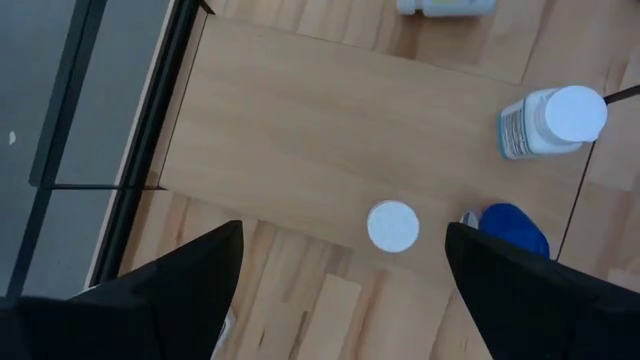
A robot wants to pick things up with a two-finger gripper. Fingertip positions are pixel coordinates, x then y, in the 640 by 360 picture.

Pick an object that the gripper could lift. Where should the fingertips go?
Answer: [[359, 240], [422, 204]]

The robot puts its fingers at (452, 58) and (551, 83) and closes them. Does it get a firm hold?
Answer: No

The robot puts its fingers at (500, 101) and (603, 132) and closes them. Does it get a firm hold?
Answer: Yes

